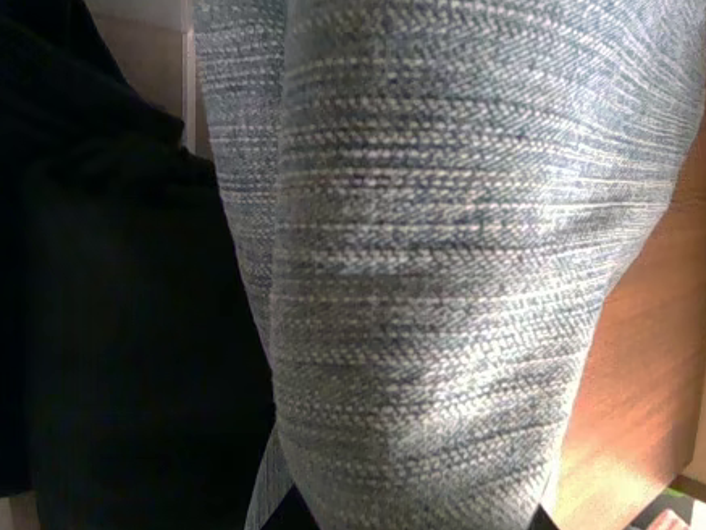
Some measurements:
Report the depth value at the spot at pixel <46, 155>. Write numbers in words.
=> eighteen centimetres
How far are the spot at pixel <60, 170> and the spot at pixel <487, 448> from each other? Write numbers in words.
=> seventeen centimetres
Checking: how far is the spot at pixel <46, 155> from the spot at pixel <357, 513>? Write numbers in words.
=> sixteen centimetres
